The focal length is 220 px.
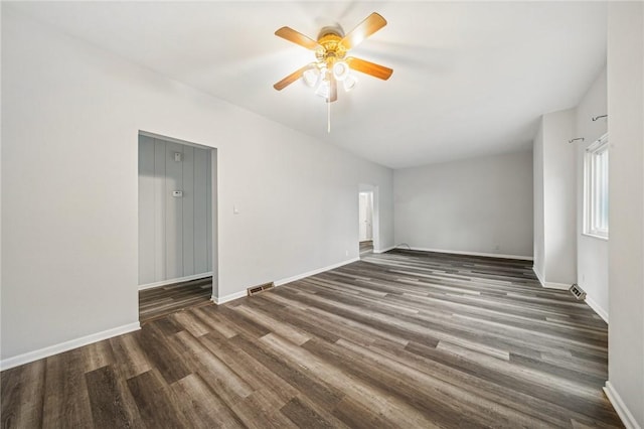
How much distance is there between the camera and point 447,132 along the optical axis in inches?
162

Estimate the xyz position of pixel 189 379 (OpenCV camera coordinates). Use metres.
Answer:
(-0.95, 1.19, 1.59)

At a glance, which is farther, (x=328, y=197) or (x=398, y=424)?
(x=328, y=197)

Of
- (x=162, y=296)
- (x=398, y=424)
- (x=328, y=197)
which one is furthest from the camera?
(x=328, y=197)

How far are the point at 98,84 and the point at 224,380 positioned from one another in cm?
281

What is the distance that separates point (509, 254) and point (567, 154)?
340 cm

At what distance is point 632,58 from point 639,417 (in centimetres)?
186

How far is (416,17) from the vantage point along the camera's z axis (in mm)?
1675

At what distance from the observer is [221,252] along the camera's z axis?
2.98m

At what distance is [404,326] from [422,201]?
5.53 m

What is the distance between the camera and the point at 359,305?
2850 mm

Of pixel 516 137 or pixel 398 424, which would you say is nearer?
pixel 398 424

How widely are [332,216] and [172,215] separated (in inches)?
120

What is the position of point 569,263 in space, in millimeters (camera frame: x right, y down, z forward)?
(3732, 737, 3322)

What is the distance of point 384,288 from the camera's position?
137 inches

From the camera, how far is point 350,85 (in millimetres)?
2039

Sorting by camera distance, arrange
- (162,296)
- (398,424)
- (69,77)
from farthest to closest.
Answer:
(162,296), (69,77), (398,424)

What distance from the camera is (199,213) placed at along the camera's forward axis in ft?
13.7

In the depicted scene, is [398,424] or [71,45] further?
[71,45]

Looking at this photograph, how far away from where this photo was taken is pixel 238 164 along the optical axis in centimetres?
317

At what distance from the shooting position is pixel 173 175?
3.87 meters

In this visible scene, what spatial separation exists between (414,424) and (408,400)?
0.16 metres

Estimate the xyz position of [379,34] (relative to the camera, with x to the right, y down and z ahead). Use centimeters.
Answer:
(49, -151, 185)
